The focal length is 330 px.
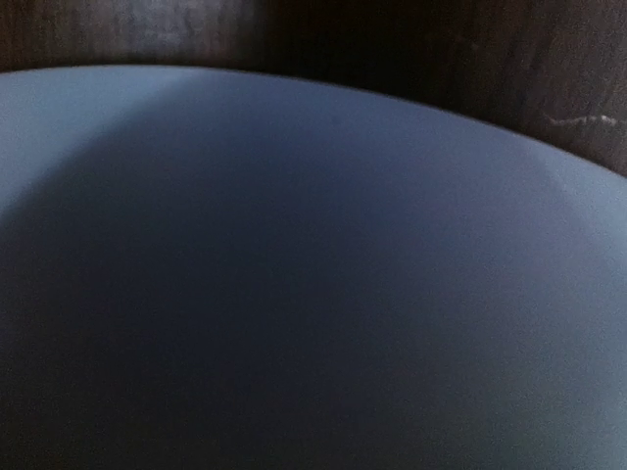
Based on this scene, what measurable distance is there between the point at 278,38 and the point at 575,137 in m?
0.047

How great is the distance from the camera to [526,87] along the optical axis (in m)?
0.036

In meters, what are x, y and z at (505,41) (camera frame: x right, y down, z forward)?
(0.023, -0.024, 0.032)

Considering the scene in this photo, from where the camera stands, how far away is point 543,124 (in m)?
0.039

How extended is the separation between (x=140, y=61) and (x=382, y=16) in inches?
1.10

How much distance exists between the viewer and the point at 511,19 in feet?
0.097

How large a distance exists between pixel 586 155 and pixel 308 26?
0.161ft

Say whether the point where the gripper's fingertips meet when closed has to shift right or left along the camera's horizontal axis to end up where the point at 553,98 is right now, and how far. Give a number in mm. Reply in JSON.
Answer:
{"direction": "right", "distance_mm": 32}

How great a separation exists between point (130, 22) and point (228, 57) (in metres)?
0.013

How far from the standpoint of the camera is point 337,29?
32 mm

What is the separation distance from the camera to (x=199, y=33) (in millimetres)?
30

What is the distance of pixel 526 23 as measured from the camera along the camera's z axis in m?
0.030

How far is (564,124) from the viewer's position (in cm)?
3.9

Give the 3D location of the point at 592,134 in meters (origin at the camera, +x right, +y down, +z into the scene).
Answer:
(0.045, -0.016, 0.040)

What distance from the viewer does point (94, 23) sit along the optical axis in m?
0.027

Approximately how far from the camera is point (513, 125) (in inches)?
1.57

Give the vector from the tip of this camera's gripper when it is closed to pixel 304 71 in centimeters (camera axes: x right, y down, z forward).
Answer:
(-0.3, -7.3, -5.7)

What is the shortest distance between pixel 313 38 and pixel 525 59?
0.089 ft

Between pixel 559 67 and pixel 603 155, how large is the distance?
2.2 centimetres

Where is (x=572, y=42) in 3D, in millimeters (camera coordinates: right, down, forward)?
(34, -26, 30)

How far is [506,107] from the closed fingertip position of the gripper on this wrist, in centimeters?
9.3
